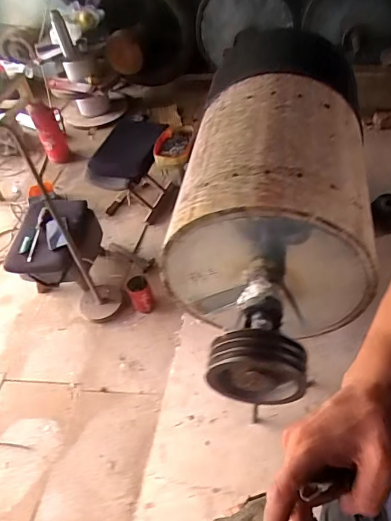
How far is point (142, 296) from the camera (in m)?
1.59
